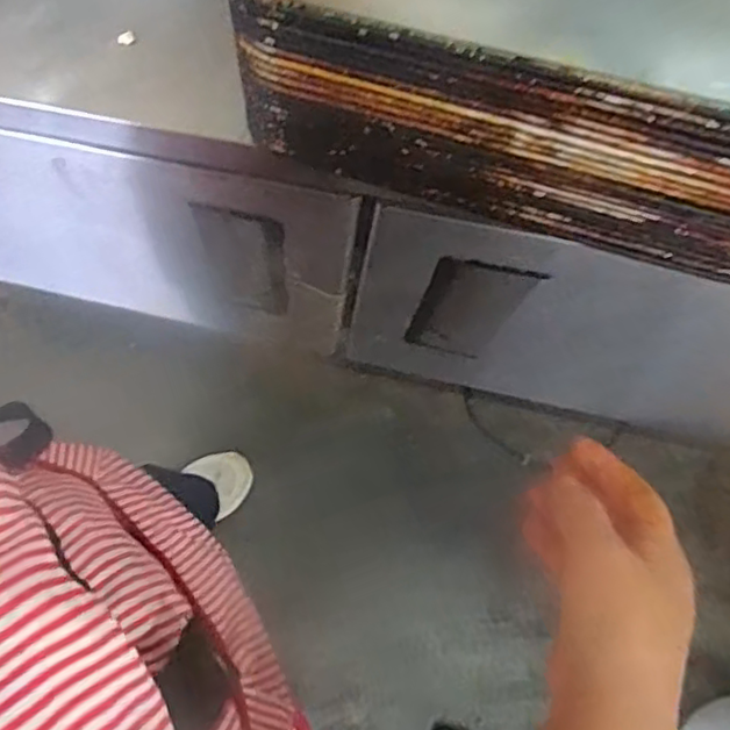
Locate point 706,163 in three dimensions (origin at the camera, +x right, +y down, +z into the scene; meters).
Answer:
(0.183, -0.115, 0.411)

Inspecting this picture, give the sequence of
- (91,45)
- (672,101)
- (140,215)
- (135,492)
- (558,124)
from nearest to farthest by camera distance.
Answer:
(672,101) < (558,124) < (135,492) < (91,45) < (140,215)

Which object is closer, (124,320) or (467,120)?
(467,120)

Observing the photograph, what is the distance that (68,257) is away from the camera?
0.952 meters

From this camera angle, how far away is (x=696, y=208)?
1.504ft

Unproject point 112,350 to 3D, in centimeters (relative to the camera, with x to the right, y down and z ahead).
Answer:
(-49.1, -3.3, 132.6)

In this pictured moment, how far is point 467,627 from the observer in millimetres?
1224

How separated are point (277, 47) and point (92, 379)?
1.067 metres

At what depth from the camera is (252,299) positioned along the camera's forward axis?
0.969m

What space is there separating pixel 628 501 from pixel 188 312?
0.808m

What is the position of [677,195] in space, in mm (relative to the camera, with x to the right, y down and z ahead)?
(182, -106, 448)

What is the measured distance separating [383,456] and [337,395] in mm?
129

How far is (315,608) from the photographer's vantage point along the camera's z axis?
128.0cm

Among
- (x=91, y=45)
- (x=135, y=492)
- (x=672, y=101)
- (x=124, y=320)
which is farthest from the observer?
(x=124, y=320)

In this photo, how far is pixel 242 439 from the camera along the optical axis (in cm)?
134.0

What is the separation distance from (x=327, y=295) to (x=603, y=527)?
22.33 inches

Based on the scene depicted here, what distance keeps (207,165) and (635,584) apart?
17.71 inches

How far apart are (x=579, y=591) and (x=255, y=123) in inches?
14.10

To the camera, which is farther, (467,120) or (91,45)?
(91,45)

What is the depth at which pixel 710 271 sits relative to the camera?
53.3cm

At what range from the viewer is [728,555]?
130.7 cm

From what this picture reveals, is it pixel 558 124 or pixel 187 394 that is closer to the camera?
pixel 558 124

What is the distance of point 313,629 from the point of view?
4.154 feet
